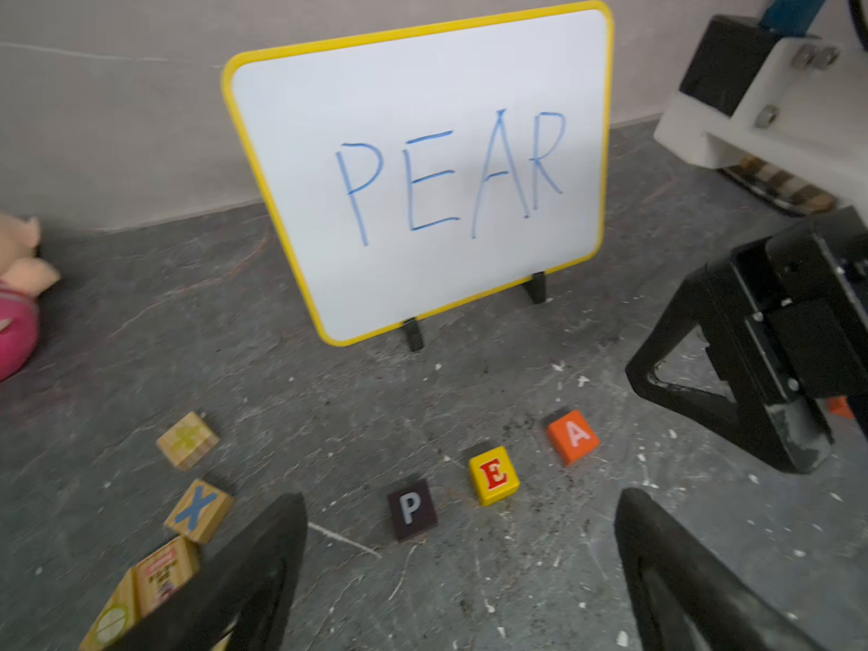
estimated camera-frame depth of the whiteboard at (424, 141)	286 mm.
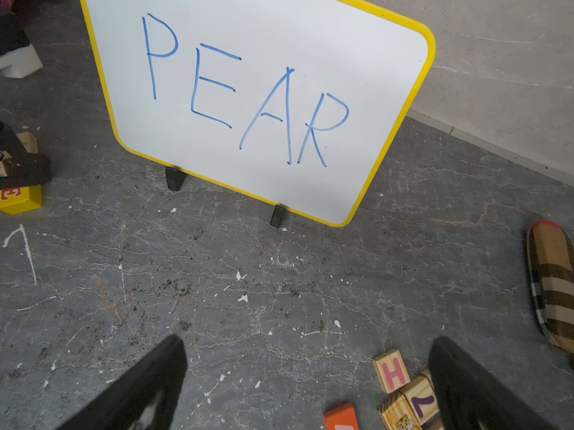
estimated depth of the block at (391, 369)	280 mm.
